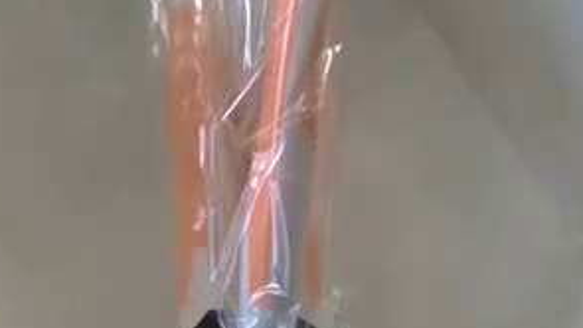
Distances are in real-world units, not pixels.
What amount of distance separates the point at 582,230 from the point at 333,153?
2.74 inches

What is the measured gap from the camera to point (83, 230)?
15.9cm

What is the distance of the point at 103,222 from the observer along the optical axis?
16.0cm

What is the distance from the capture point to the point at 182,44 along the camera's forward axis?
0.164m

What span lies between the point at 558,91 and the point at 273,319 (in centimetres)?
12.8

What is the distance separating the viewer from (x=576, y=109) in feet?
0.606

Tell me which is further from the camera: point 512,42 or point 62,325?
point 512,42

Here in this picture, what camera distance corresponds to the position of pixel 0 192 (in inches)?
6.17

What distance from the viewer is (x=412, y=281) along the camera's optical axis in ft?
0.565

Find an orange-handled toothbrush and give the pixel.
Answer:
(255, 103)

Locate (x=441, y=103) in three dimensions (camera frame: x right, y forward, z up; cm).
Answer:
(3.9, 17.8, 1.5)

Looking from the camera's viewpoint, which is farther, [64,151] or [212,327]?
[64,151]

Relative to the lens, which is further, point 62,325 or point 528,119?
point 528,119

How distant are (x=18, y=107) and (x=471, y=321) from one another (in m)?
0.131

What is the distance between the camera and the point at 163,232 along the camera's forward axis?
163 millimetres

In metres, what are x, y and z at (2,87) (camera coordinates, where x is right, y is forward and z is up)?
(-0.074, 0.159, 0.020)

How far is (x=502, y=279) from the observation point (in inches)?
6.94

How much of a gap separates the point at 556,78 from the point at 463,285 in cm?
6.1
